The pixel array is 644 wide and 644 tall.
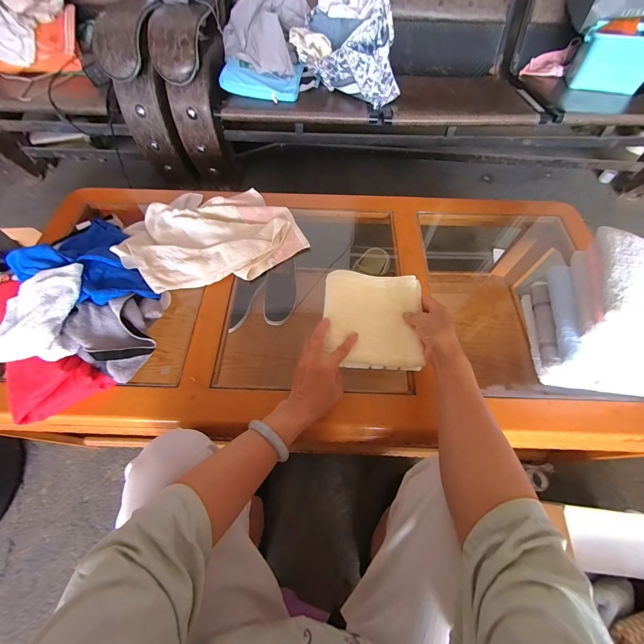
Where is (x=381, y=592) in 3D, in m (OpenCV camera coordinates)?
(0.079, 0.361, 0.383)

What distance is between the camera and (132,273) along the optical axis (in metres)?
0.513

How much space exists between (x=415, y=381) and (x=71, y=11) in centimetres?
179.8

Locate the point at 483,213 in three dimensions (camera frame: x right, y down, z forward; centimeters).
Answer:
(39.3, -26.3, 69.4)

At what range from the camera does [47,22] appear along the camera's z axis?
1.046 m

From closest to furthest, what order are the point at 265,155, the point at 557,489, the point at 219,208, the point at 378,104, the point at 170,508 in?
the point at 170,508, the point at 219,208, the point at 557,489, the point at 378,104, the point at 265,155

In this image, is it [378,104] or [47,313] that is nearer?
[47,313]

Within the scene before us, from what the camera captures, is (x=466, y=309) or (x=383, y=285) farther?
(x=466, y=309)

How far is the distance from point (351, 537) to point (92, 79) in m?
1.643

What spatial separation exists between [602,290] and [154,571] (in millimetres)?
601

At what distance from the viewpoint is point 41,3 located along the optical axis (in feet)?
3.336

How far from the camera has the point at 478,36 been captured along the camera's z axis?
1.161 metres

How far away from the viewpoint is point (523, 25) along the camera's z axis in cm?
114.4

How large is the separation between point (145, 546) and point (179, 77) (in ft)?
3.762

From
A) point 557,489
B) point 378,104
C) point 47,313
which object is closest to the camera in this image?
point 47,313

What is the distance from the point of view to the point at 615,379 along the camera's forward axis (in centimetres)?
44.4

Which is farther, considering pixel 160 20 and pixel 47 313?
pixel 160 20

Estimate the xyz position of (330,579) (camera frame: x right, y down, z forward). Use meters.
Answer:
(0.019, 0.577, 0.642)

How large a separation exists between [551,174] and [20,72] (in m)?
2.201

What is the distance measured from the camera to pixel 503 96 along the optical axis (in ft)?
3.518

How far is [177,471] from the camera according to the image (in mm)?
371

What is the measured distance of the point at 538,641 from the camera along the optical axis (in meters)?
0.193

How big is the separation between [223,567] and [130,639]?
187mm
